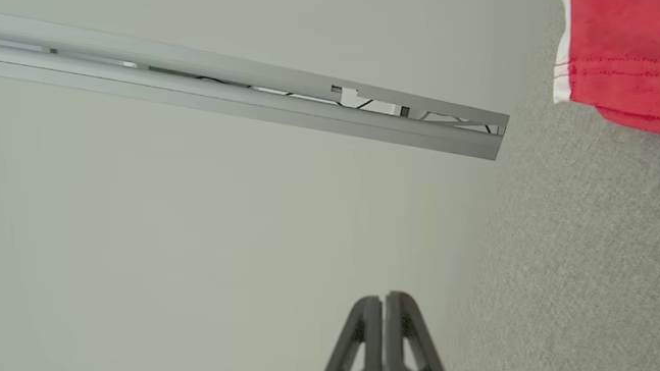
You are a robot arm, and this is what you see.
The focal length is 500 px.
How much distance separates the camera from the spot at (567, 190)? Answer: 10.3 inches
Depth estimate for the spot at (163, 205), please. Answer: 31.2 inches
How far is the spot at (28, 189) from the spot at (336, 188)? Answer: 17.8 inches
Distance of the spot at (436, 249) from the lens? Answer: 30.5 inches
